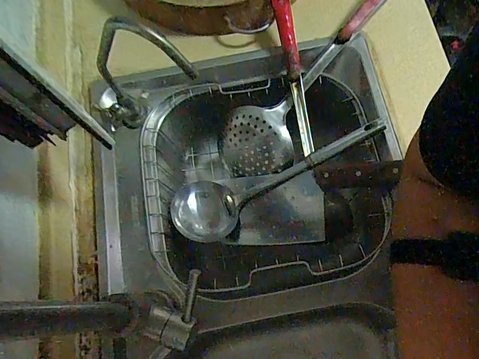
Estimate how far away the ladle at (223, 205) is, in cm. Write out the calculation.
Edge pixels: (170, 203), (384, 129)
Physical span ≈ 31.5 cm
Apparent span = sqrt((384 - 170)^2 + (203 - 129)^2) = 226 px
Focal length ≈ 350 px
Distance from the camera = focal length * physical span / apparent span = 350 * 31.5 / 226 = 48.8 cm
